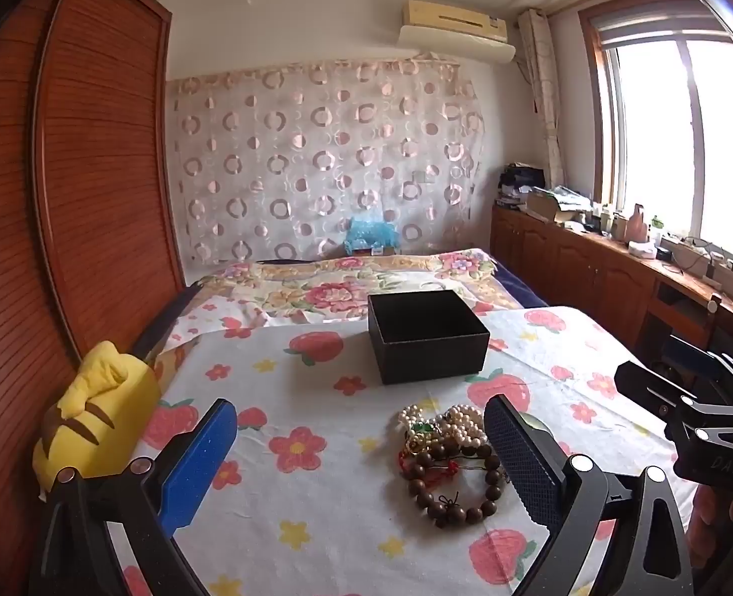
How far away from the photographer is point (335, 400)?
12.55 inches

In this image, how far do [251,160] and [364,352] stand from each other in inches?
77.11

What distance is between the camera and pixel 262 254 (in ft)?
7.05

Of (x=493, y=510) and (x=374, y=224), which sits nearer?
(x=493, y=510)

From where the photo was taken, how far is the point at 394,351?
320 millimetres

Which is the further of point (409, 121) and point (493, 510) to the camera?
point (409, 121)

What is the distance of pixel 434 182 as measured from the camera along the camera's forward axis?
2.09m

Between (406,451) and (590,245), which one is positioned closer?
(406,451)

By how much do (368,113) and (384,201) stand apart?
66.1 cm

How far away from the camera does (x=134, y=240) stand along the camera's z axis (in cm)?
85.9

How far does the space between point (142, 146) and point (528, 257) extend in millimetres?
2202

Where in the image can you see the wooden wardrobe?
(61, 198)

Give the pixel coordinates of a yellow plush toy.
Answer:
(90,412)

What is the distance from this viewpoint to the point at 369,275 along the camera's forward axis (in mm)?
1399

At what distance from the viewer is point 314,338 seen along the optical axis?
434 millimetres

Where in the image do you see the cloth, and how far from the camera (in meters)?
[312,498], 0.209 meters

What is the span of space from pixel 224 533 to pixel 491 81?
2.71 meters

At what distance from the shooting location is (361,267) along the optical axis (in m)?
1.47

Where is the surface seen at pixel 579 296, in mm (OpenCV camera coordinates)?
(1166, -20, 1394)

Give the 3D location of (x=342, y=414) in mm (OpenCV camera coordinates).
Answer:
(-24, 119, 299)
